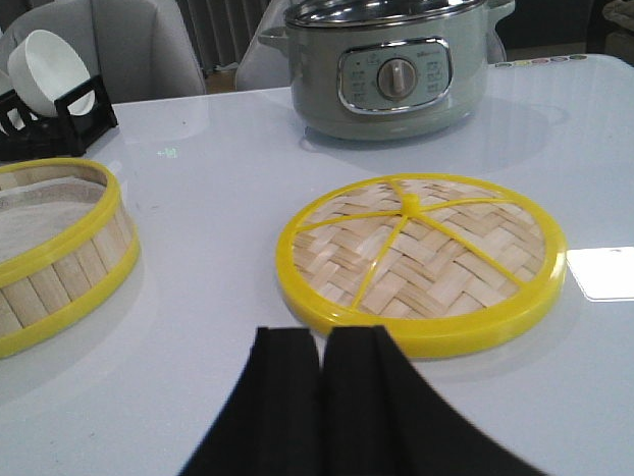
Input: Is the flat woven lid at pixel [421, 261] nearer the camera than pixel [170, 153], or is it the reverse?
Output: flat woven lid at pixel [421, 261]
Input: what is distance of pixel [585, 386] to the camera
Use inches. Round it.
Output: 11
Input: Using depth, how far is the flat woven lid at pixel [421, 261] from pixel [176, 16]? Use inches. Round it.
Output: 32
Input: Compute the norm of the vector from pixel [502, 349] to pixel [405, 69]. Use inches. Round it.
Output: 12
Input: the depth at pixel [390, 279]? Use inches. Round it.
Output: 13
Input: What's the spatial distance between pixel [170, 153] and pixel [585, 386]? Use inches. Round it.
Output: 21
